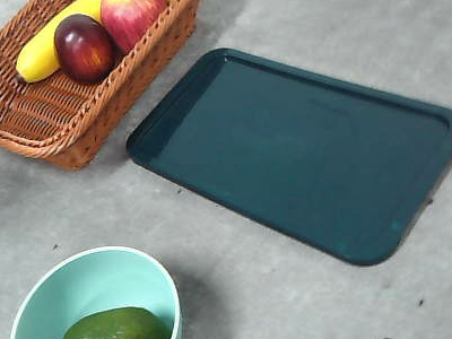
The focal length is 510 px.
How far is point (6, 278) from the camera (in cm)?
45.4
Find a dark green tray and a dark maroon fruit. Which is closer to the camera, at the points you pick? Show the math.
Dark green tray: pixel (298, 151), depth ≈ 44.0 cm
Dark maroon fruit: pixel (86, 48), depth ≈ 51.5 cm
Depths: 44.0 < 51.5
Closer: dark green tray
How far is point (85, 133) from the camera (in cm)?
47.2
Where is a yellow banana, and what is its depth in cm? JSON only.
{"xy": [50, 38], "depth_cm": 54.9}
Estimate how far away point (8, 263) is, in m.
0.462
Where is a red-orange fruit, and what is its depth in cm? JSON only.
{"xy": [132, 8], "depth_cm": 50.2}
